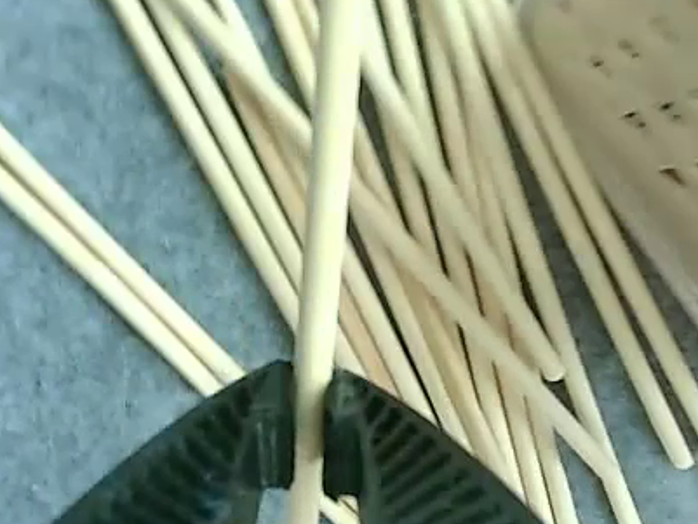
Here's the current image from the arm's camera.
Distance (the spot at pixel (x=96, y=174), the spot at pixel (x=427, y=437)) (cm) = 12.9
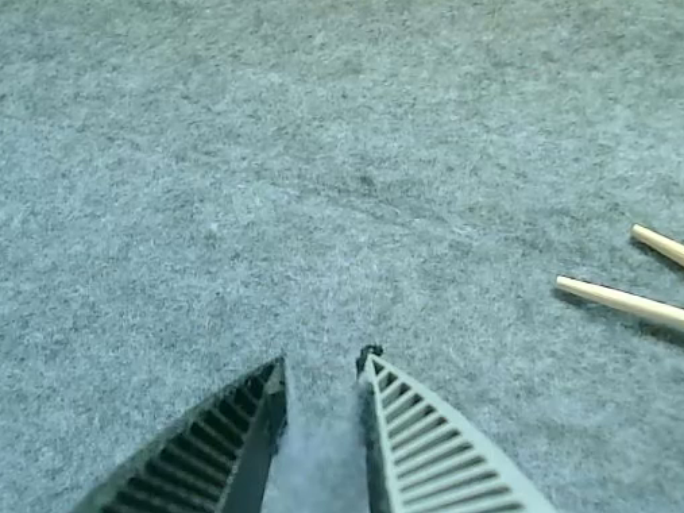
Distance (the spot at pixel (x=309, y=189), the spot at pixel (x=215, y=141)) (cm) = 5.3
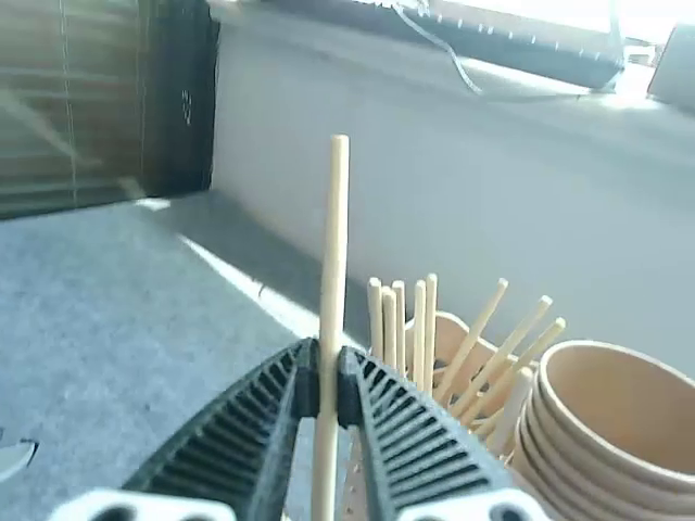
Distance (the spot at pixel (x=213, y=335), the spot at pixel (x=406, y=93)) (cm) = 32.2
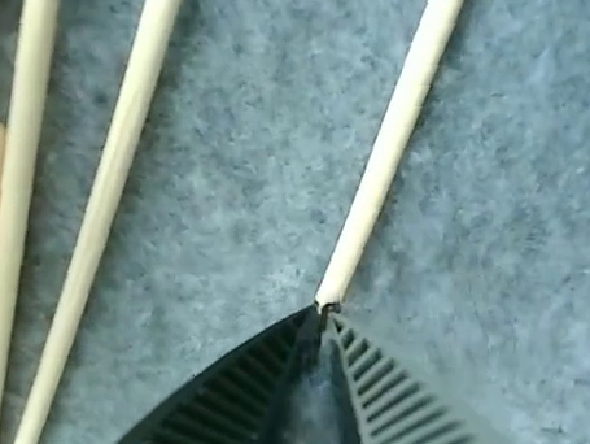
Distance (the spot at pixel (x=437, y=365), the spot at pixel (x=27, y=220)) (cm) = 10.0
